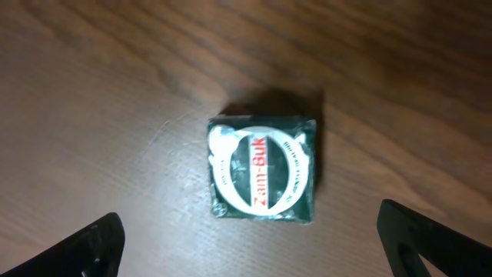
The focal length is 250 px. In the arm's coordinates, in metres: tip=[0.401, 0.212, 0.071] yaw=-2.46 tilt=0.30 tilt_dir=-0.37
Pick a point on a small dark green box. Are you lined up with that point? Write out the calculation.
Small dark green box: pixel (260, 146)
Spot straight below the gripper: (258, 180)
Offset right in the image: about 0.001 m
Offset up in the image: about 0.021 m
Image right, in the arm's axes = (cos(yaw), sin(yaw)) = (cos(-2.46), sin(-2.46)) = (-0.777, -0.630)
Image up, in the arm's axes = (-sin(yaw), cos(yaw)) = (0.630, -0.777)
Move = offset right * image right + offset up * image up = 0.001 * (-0.777, -0.630) + 0.021 * (0.630, -0.777) = (0.012, -0.017) m
Target = tip + move = (0.401, 0.212) + (0.012, -0.017) = (0.413, 0.195) m
Distance to move = sqrt(0.012^2 + (-0.017)^2) = 0.021 m
Lined up (within 0.02 m)? 0.021 >= 0.02, so no
